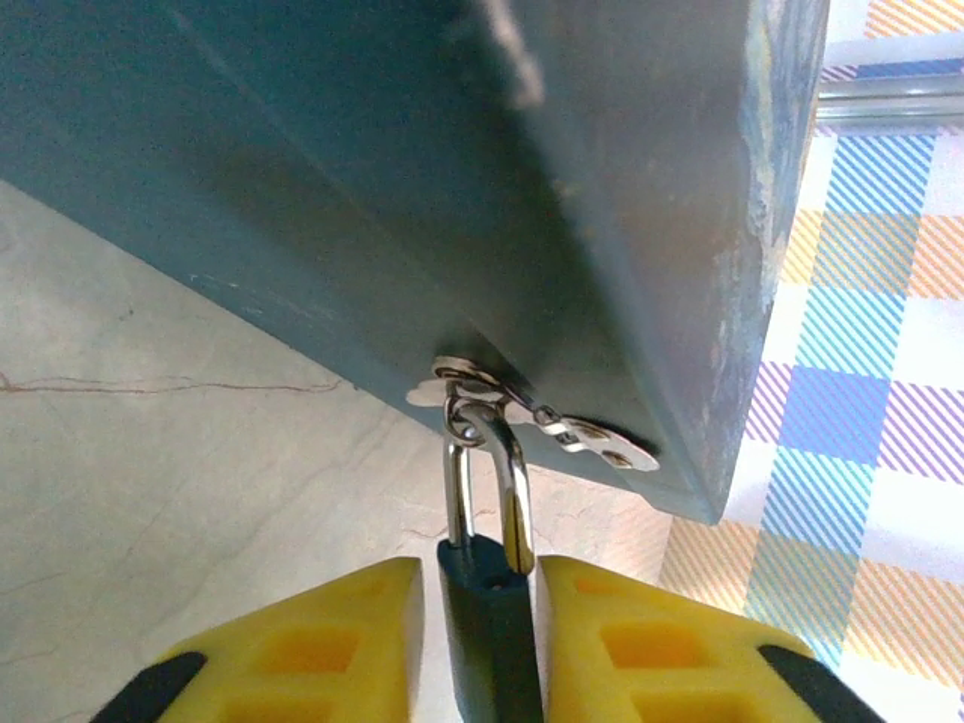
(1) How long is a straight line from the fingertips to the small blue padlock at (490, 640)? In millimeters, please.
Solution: Around 12 mm, I'd say.
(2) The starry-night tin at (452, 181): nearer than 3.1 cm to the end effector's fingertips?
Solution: Nope
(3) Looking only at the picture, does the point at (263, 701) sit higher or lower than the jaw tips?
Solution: In the picture, the point at (263, 701) appears lower than the jaw tips.
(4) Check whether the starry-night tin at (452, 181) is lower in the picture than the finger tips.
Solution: Nope.
